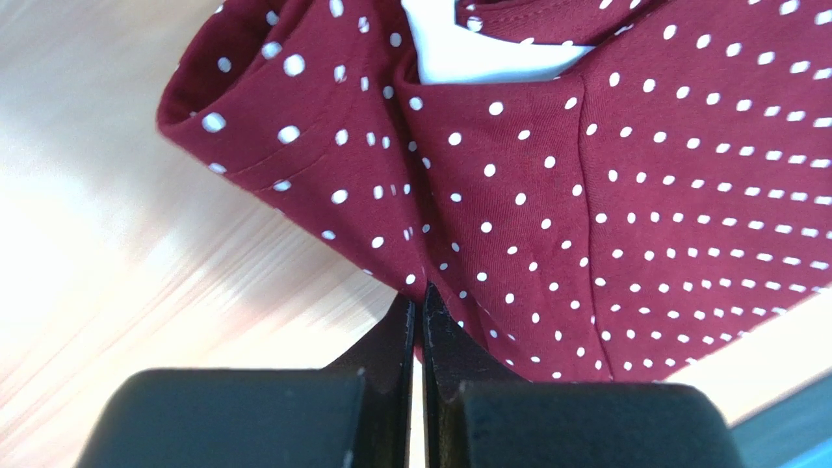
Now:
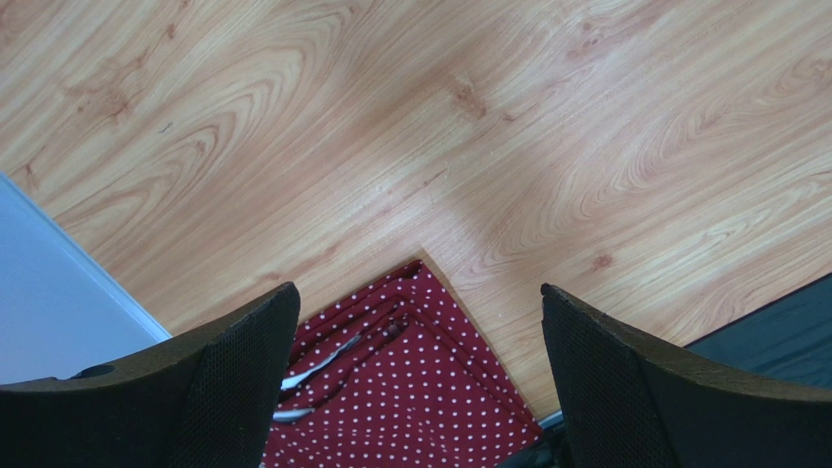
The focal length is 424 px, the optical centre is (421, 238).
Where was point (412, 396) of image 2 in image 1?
out of view
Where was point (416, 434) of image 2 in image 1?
out of view
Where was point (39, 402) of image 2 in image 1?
on the gripper
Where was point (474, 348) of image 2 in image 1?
out of view
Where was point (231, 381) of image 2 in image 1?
on the gripper
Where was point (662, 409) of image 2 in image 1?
on the gripper
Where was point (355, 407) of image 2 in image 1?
out of view
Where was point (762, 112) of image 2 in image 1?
out of view
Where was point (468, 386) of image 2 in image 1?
out of view
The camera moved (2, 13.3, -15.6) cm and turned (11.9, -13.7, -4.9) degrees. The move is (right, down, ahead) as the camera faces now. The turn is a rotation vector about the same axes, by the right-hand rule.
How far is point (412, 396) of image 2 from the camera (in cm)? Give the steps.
Match in image 1: out of view, so can't triangulate
Depth by eye ≈ 36.0 cm
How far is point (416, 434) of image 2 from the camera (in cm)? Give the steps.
Match in image 1: out of view, so can't triangulate
Depth by eye ≈ 37.8 cm
